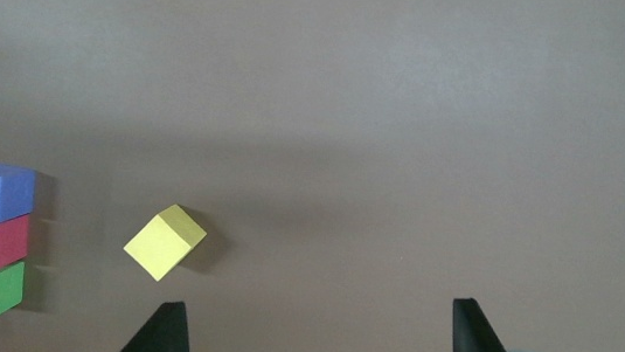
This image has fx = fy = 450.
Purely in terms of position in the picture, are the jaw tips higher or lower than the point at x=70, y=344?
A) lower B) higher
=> B
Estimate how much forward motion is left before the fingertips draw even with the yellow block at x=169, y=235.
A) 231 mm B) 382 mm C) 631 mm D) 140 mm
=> B
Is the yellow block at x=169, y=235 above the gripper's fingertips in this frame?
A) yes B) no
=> A
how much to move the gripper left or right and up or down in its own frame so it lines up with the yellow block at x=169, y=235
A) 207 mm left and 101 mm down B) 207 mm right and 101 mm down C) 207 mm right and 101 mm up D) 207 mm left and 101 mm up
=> A
